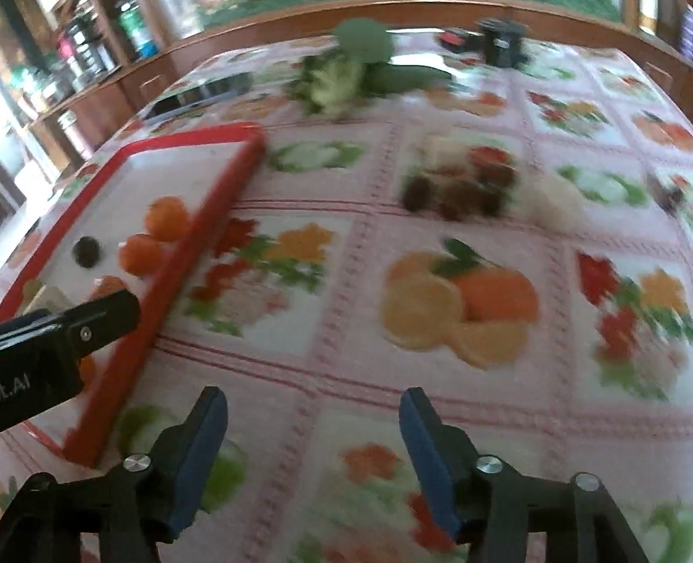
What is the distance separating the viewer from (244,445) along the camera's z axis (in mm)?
152

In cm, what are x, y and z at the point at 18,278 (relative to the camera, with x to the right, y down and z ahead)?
(-31.1, -0.9, 23.4)

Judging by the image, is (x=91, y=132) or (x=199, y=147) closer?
(x=199, y=147)

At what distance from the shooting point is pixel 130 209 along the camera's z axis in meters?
0.292

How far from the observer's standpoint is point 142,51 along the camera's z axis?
107.7cm

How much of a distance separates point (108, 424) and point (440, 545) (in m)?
0.184

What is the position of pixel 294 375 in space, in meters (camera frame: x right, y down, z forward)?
(-0.025, 0.047, 0.172)

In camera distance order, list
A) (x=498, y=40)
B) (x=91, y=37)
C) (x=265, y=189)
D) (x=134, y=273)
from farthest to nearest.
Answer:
1. (x=91, y=37)
2. (x=498, y=40)
3. (x=265, y=189)
4. (x=134, y=273)

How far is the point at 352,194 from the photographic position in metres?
0.247

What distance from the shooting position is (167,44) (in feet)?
3.588

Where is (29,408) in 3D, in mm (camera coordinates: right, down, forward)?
(-81, 32, 60)

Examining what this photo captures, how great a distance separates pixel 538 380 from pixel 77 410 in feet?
0.880

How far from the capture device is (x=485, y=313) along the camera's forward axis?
17.7cm

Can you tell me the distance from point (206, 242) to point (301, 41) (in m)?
0.491

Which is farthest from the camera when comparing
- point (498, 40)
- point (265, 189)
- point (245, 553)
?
point (498, 40)

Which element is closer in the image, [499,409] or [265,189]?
[499,409]

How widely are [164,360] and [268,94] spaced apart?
359mm

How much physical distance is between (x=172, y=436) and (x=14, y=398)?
46 millimetres

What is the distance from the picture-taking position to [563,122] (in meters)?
0.278

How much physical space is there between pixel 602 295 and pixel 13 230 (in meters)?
3.620

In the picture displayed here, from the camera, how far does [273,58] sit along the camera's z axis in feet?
1.620

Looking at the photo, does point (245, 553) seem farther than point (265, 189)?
No

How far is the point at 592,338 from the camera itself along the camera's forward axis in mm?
156
